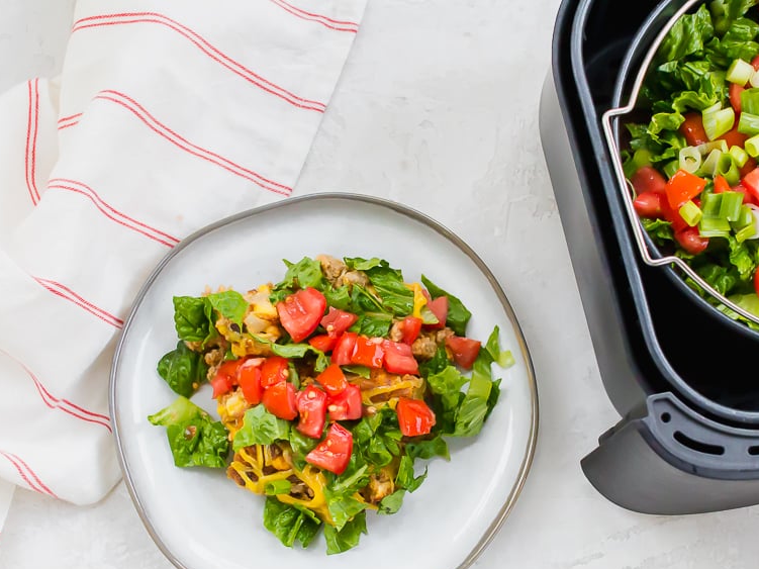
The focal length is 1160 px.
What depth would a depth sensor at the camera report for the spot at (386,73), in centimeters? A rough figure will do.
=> 65 centimetres
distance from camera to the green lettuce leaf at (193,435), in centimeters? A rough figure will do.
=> 59 centimetres
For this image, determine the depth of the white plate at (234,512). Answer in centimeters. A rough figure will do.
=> 60 centimetres
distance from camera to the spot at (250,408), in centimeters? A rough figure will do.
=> 57 centimetres
